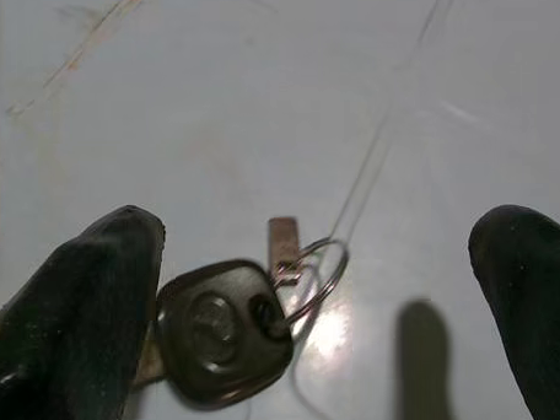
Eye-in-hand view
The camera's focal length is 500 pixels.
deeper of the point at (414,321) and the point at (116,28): point at (116,28)
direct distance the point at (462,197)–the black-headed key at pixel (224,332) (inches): 3.4
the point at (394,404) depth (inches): 5.0
